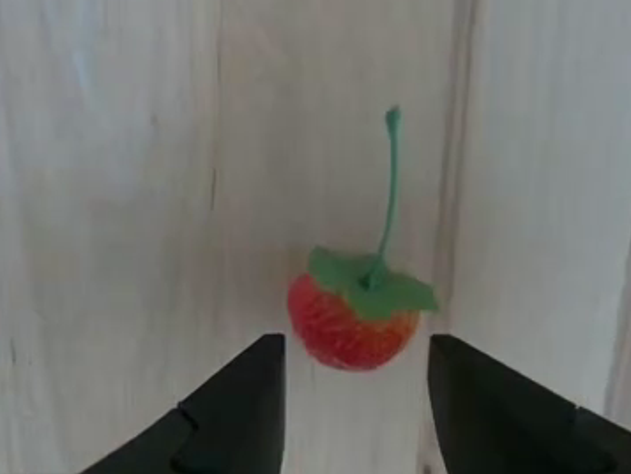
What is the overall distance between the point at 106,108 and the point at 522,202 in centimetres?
8.9

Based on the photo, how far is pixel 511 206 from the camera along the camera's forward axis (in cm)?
12.6

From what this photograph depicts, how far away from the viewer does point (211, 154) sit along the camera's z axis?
11.6 cm

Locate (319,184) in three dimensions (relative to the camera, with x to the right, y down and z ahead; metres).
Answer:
(0.001, -0.011, 0.120)

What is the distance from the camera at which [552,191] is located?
0.127 metres

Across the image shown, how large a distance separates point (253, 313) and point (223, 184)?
0.093ft

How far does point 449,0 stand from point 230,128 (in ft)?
0.166

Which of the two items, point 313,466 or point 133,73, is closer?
point 133,73

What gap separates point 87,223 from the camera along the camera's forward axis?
0.379 ft

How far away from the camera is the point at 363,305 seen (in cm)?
11.1

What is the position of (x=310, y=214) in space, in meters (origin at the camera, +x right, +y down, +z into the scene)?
(-0.001, -0.005, 0.121)

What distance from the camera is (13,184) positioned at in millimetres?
112

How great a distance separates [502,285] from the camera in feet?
0.426

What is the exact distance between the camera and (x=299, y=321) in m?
0.113

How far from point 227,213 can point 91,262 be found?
0.098 ft

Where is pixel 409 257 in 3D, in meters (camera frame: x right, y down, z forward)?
(0.020, 0.005, 0.126)

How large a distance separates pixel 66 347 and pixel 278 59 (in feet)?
0.243

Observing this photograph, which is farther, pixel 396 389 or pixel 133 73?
pixel 396 389

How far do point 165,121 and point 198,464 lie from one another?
0.074m

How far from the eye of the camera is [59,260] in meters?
0.116
